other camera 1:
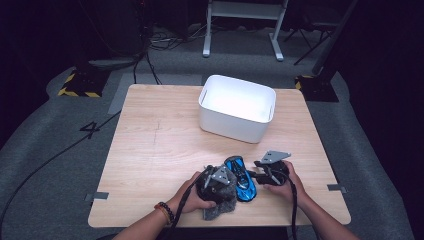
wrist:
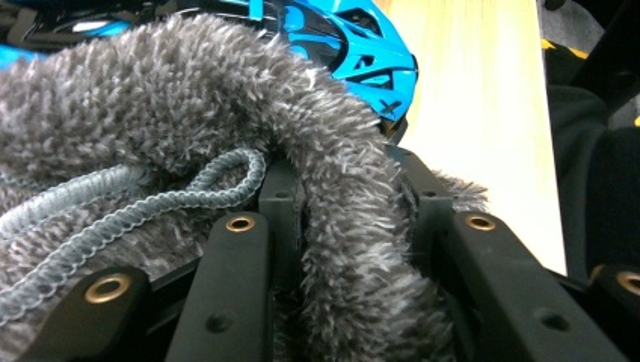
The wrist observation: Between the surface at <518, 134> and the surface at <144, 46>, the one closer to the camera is the surface at <144, 46>.
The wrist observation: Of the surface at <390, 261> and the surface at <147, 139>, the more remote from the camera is the surface at <147, 139>.
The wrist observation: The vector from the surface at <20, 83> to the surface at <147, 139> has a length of 1.2 inches.
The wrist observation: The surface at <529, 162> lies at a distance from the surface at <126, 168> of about 5.9 inches.
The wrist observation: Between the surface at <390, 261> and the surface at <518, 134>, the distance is 4.3 inches.
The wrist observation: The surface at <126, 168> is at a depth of 3.6 inches.
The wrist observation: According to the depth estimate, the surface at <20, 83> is 3.2 inches from the camera.
